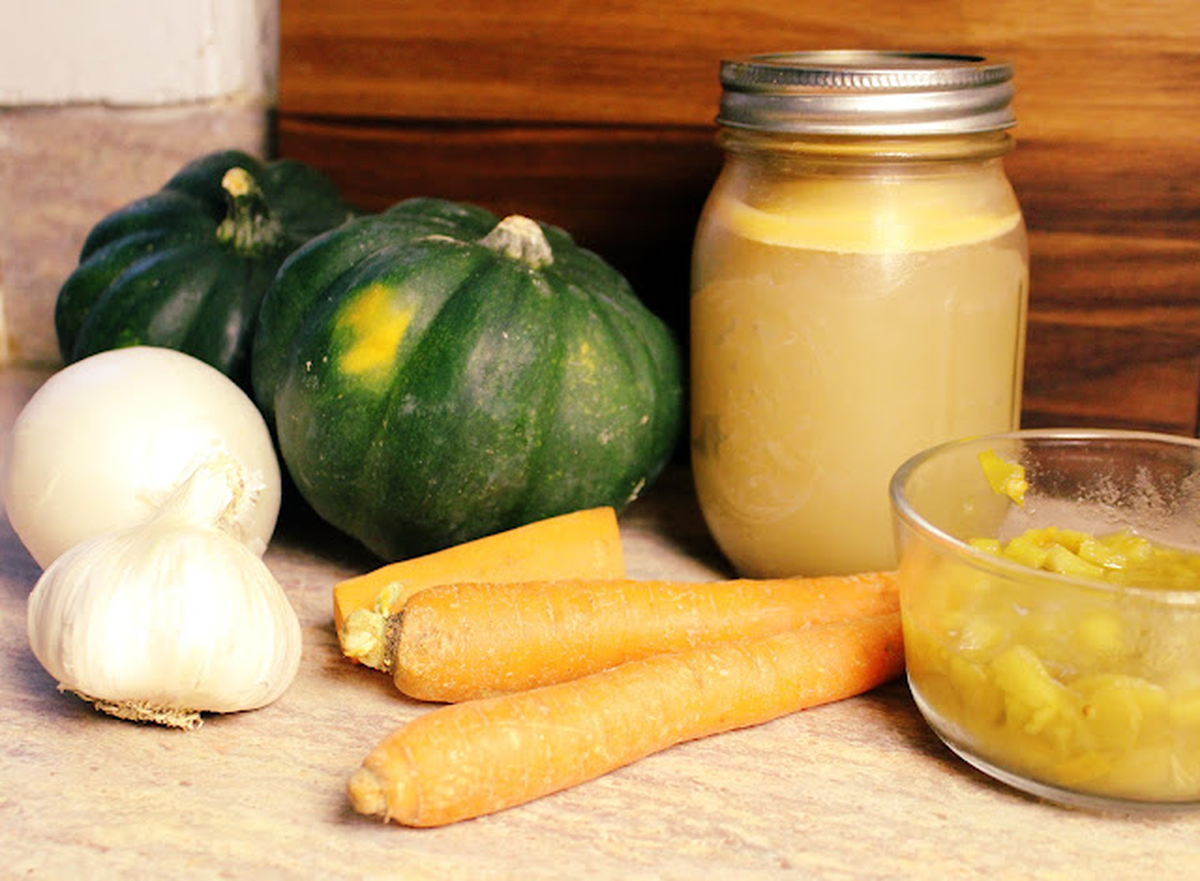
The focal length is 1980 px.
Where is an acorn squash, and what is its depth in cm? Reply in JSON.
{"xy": [460, 375], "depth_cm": 48.0}
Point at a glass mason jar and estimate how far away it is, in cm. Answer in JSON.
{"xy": [848, 297], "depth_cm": 46.3}
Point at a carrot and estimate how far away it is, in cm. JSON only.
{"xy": [587, 628], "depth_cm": 46.3}
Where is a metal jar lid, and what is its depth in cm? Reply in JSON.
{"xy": [867, 92], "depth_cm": 44.7}
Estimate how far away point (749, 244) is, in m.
0.473
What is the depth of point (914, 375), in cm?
47.1
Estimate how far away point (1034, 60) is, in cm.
53.0
